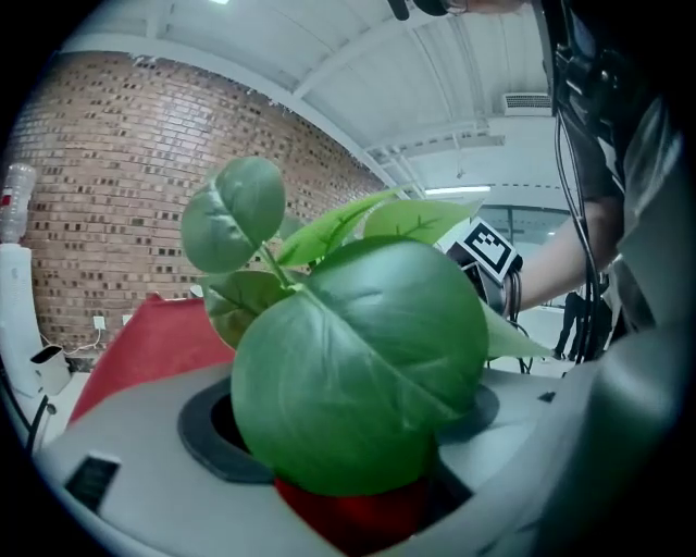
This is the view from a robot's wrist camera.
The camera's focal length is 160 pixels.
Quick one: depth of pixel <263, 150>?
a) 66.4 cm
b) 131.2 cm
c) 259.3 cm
b)
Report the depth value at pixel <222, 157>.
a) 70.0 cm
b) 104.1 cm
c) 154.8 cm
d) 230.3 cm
b)
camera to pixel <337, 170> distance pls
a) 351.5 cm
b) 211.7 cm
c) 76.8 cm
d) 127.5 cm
b)
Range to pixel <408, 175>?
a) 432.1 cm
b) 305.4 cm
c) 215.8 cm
b)
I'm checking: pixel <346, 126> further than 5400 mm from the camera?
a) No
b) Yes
a)
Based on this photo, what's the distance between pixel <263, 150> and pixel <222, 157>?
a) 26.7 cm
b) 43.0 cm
b)
